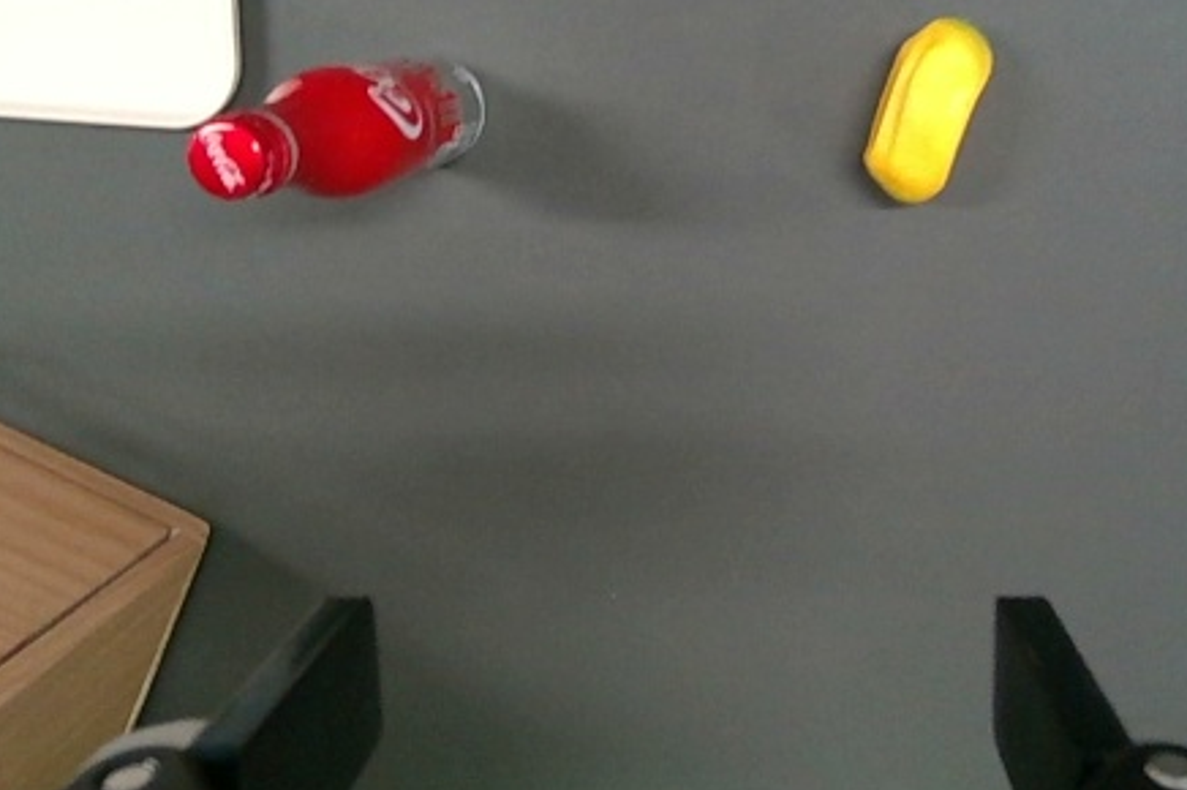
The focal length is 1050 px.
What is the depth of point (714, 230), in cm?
51.4
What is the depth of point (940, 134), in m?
0.451
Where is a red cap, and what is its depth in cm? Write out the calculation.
Pixel: (240, 153)
Edge pixels: (242, 113), (242, 197)
Apparent size = 197 − 113 = 84 px
Real size ≈ 2.7 cm
Depth = focal length × real size ÷ apparent size = 1050 × 2.7 ÷ 84 = 33.8 cm
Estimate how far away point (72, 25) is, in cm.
50.9
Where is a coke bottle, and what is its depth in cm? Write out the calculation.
Pixel: (336, 132)
Edge pixels: (330, 66), (340, 193)
Apparent size = √((340 − 330)² + (193 − 66)²) = 127 px
Real size ≈ 5.0 cm
Depth = focal length × real size ÷ apparent size = 1050 × 5.0 ÷ 127 = 41.3 cm
